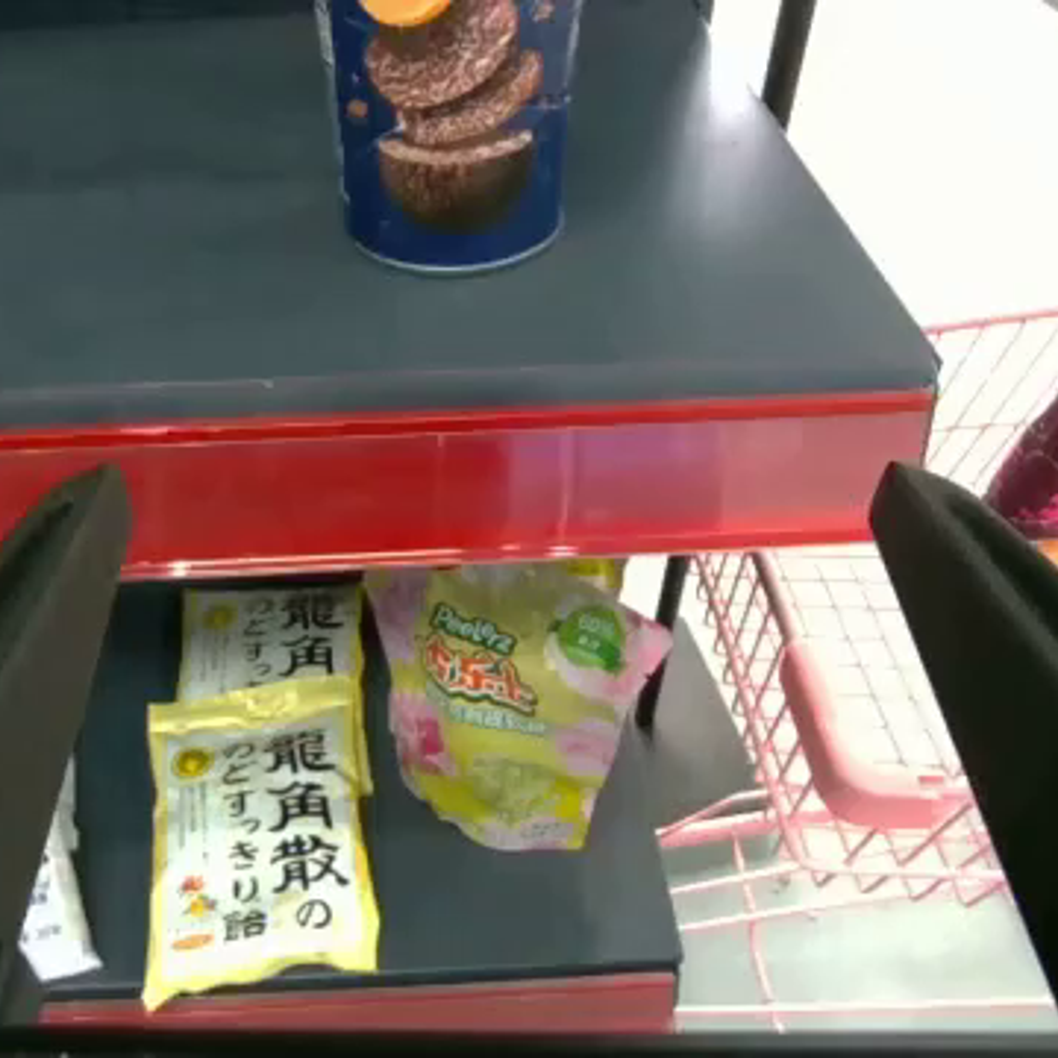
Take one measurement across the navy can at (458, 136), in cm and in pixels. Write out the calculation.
True size: about 6.1 cm
Opposite edges: (339, 136), (565, 136)
Size in pixels = 565 - 339 = 226 px
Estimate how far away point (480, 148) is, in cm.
24.9
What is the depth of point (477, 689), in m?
0.515
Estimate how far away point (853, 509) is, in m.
0.248
